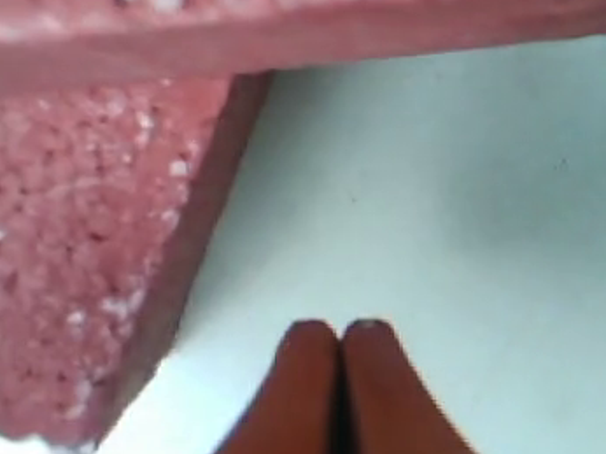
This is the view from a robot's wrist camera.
Query: closest to cam between the point at x=398, y=230 and the point at x=121, y=190?
Result: point at x=121, y=190
Query: Could you figure out which of the point at x=463, y=304 and the point at x=128, y=114 is farther away?
Result: point at x=463, y=304
Query: camera to the point at x=284, y=414 distance pls
I need it in inches. Number only.
Result: 4
Query: How far is the point at x=447, y=141 to the point at x=345, y=235 in inches? Number only.
Result: 1
